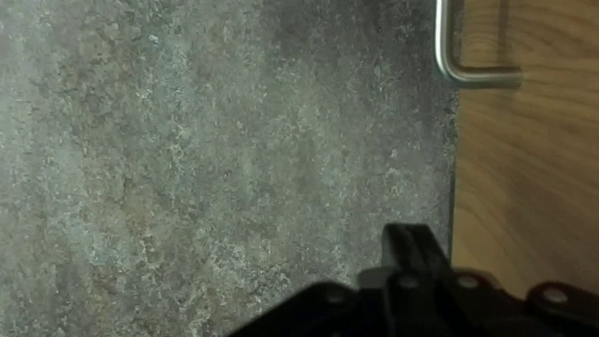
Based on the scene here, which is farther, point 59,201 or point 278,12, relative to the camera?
point 59,201

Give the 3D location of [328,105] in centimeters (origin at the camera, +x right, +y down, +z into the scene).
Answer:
(5.5, -11.7, 98.4)

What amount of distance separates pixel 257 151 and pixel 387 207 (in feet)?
0.914

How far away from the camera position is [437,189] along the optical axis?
1.025 metres

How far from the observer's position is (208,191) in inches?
40.57

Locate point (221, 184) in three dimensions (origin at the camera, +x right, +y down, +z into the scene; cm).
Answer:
(-15.2, 3.3, 102.6)

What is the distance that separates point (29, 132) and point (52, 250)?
0.805 feet

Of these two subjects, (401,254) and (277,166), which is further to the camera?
(277,166)

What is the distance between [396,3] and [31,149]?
2.404ft

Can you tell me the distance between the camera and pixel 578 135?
0.152 metres

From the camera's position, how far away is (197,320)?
110.9 centimetres

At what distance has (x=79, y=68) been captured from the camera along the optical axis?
97.7 cm

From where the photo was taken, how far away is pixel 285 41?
3.130 ft

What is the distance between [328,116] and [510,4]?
31.28 inches

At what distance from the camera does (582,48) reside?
5.81 inches

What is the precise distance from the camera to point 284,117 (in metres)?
0.991

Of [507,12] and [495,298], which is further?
[507,12]

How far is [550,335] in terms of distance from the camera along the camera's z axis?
9.7cm

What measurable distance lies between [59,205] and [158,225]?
0.198 m

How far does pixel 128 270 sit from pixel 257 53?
1.695 ft

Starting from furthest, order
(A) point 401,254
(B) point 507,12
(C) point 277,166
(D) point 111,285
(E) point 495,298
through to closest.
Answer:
(D) point 111,285, (C) point 277,166, (B) point 507,12, (A) point 401,254, (E) point 495,298

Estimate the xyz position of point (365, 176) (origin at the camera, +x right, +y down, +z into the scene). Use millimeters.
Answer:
(128, 16, 1018)

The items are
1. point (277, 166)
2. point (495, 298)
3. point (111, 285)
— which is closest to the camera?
point (495, 298)
